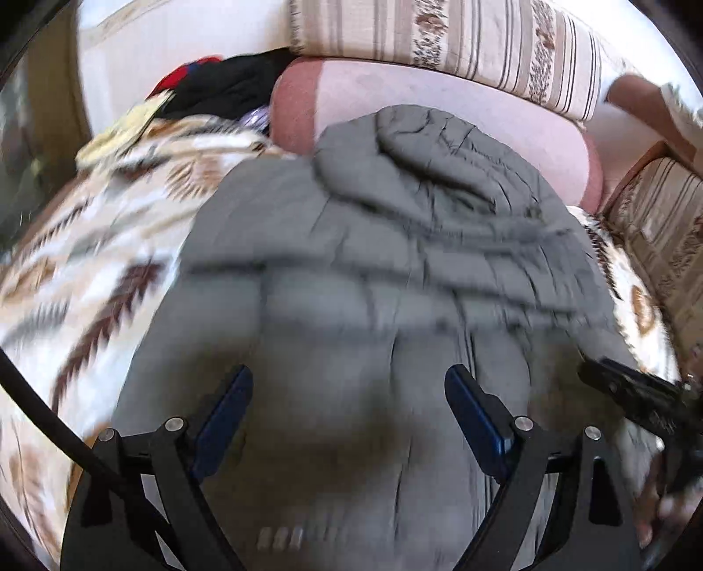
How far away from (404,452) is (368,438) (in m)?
0.024

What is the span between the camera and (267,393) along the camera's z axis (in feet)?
0.515

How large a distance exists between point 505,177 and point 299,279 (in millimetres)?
230

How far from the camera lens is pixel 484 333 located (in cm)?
20.3

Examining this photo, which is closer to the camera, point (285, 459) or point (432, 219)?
point (285, 459)

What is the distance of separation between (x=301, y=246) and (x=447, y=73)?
20.30 inches

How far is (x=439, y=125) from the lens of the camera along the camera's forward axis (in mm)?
264

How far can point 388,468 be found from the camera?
0.134m

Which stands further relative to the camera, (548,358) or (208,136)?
(208,136)

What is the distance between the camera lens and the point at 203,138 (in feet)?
1.317

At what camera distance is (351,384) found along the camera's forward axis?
0.547 feet

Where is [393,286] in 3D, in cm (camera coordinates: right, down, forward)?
(3.1, -0.5, 18.9)

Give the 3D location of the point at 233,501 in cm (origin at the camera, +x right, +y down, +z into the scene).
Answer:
(-6.6, 11.9, 10.9)

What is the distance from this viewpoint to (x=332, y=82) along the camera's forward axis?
15.24 inches

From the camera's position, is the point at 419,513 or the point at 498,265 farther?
the point at 498,265

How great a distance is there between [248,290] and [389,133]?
213 mm

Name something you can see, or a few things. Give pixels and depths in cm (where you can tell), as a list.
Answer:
- striped back cushion [439,34]
- leaf-patterned blanket [101,272]
- pink bolster cushion [483,114]: 39.1 cm
- large grey quilted hooded jacket [374,263]: 18.3 cm

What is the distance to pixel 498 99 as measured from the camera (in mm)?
385
